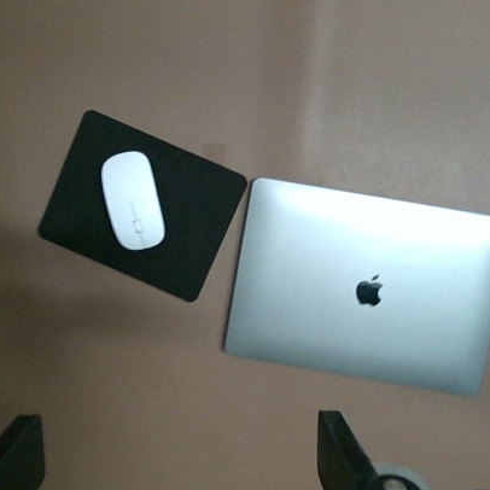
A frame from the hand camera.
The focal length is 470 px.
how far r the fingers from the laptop It's 0.414 m.
